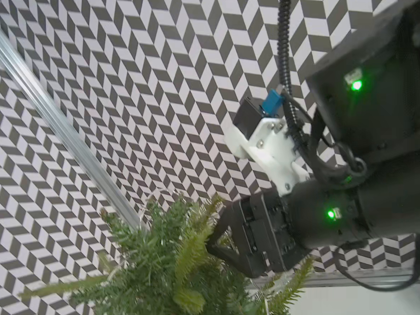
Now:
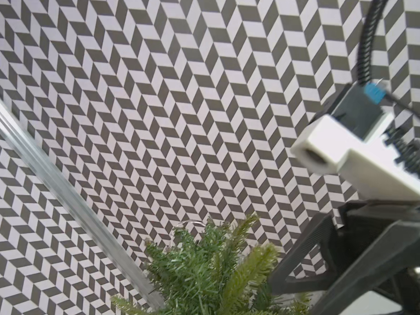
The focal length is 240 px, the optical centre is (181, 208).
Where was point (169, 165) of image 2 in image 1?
[174, 133]
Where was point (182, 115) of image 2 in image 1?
[186, 80]
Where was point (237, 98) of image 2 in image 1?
[242, 62]
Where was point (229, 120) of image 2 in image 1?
[234, 87]
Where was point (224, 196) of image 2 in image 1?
[230, 168]
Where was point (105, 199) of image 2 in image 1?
[117, 162]
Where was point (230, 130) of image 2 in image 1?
[235, 98]
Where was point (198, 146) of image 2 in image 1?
[203, 114]
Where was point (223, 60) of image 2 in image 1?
[227, 17]
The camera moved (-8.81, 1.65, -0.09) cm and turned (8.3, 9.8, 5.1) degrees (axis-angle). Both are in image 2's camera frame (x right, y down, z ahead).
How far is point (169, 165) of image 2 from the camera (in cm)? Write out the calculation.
Match in image 1: (174, 133)
Lens distortion: small, but non-square pixels can throw off triangulation
Depth by eye ≈ 53.4 cm
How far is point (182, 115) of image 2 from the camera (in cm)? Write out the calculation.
Match in image 1: (186, 80)
Lens distortion: small, but non-square pixels can throw off triangulation
Depth by eye ≈ 46.6 cm
